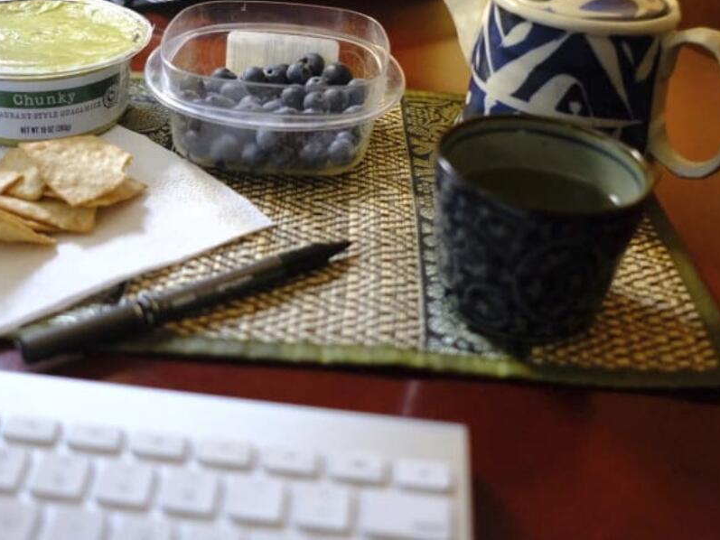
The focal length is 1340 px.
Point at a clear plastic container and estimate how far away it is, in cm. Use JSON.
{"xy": [272, 98], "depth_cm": 68.2}
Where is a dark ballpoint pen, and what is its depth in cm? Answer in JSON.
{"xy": [173, 301], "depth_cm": 57.2}
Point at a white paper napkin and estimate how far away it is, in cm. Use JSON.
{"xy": [29, 269], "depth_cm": 59.0}
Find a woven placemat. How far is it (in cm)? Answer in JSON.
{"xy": [368, 284], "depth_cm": 60.2}
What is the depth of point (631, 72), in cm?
62.8
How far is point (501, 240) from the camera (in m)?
0.54
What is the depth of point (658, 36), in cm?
62.6
